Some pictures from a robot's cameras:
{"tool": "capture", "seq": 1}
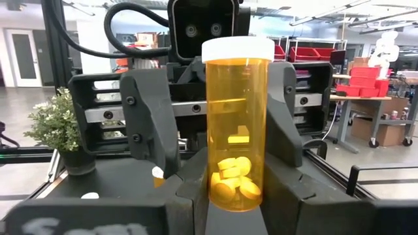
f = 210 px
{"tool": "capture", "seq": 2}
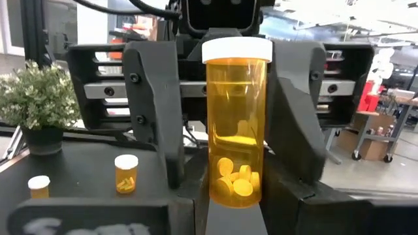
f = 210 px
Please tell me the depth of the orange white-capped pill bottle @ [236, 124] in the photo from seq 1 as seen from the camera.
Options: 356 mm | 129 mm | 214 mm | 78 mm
78 mm
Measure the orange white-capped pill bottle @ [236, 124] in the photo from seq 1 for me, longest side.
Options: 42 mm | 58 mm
58 mm
